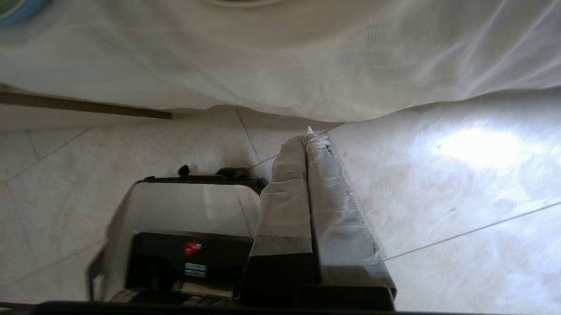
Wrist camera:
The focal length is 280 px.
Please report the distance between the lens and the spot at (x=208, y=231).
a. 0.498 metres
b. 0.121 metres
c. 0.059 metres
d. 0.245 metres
a.
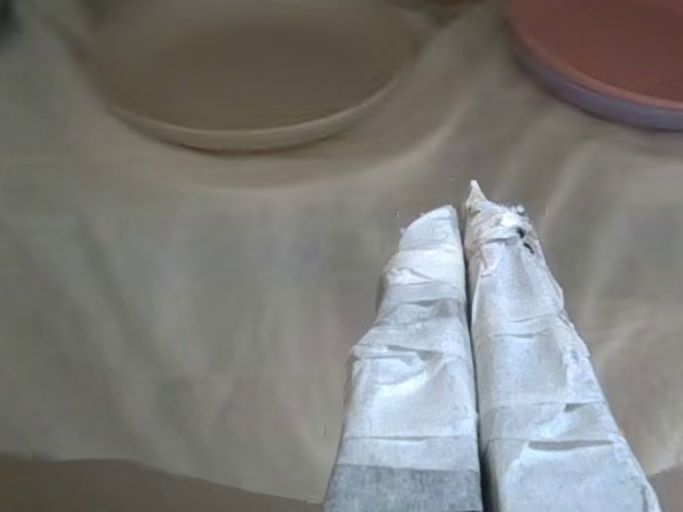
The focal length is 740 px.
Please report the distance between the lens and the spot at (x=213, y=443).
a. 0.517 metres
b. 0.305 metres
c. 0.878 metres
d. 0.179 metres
a.
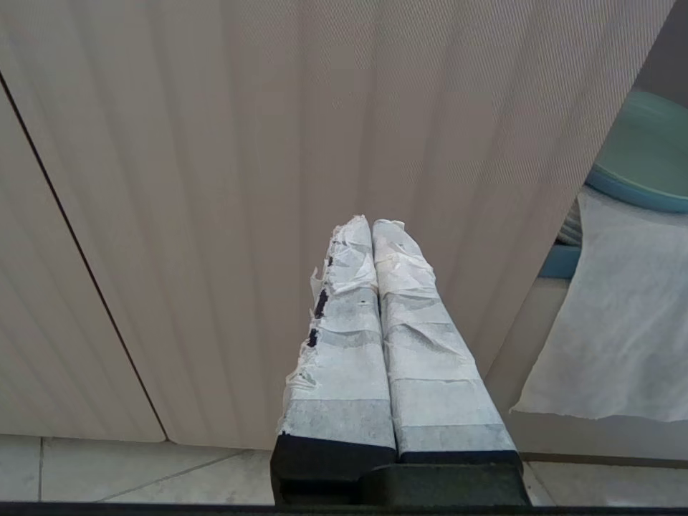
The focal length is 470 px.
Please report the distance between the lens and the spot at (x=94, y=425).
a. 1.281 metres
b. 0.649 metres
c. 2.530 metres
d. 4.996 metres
b.
